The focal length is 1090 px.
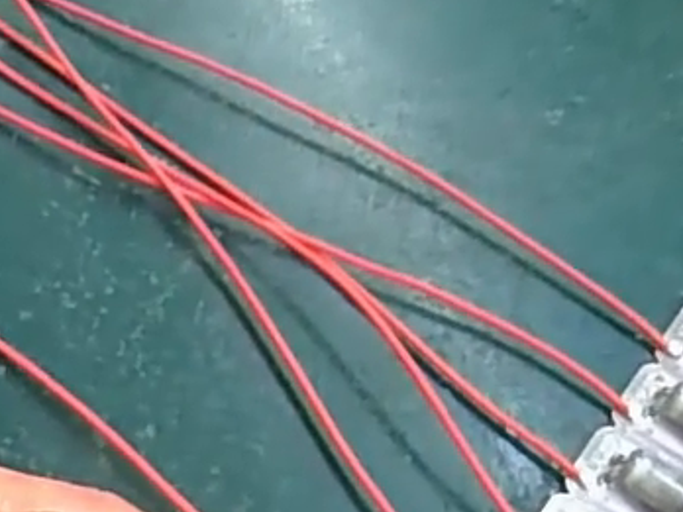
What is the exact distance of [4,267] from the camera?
0.19m

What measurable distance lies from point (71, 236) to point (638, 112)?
11.0 centimetres

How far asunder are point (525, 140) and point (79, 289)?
0.09m

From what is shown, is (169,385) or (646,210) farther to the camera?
(646,210)

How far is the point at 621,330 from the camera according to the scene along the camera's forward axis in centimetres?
19.3

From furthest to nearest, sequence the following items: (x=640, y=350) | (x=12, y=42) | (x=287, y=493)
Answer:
1. (x=12, y=42)
2. (x=640, y=350)
3. (x=287, y=493)

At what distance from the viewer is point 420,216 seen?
0.20 m

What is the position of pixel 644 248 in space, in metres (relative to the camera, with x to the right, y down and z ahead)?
(0.054, -0.001, 0.205)

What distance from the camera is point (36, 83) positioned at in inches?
8.26

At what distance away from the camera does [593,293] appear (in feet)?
0.64

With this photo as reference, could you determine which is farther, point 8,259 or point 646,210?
point 646,210

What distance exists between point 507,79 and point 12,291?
10.4 centimetres

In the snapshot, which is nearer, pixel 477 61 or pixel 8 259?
pixel 8 259

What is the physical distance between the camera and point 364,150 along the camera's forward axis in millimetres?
206

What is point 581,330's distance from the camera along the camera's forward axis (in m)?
0.19

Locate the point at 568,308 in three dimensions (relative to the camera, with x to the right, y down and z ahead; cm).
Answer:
(3.9, 1.0, 19.6)

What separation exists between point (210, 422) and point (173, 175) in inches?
1.86

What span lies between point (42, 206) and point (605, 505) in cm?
10.9

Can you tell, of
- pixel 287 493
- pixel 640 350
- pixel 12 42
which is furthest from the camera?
pixel 12 42

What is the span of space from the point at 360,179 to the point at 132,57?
5.1 centimetres

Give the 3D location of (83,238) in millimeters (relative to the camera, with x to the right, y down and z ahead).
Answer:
(-45, -3, 191)

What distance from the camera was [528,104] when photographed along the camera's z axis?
220mm

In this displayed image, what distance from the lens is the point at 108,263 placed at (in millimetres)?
188
